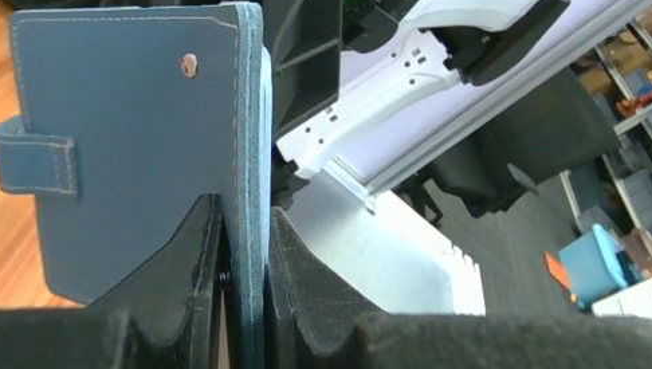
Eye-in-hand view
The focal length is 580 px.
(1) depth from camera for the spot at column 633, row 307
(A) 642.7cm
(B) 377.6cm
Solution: (B) 377.6cm
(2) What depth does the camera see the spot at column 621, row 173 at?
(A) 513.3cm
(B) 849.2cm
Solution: (A) 513.3cm
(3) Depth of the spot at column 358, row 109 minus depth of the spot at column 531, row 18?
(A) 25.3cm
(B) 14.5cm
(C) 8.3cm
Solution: (C) 8.3cm
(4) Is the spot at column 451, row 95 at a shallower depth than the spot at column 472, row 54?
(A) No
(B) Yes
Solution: (A) No
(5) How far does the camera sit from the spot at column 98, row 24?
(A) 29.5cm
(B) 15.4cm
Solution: (B) 15.4cm
